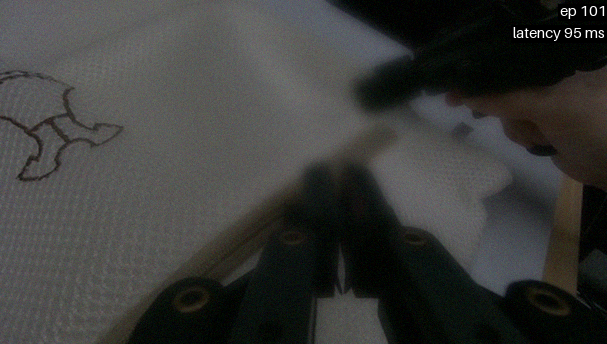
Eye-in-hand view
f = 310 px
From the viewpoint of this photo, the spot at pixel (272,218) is 12 cm away.
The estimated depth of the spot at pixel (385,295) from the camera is 7 cm.
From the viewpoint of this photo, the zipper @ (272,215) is 12 cm away.
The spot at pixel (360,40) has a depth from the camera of 39 cm.
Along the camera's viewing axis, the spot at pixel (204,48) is 23 cm out.
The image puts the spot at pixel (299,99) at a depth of 22 cm.
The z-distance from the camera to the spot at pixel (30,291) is 10 cm.
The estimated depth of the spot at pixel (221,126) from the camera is 18 cm.
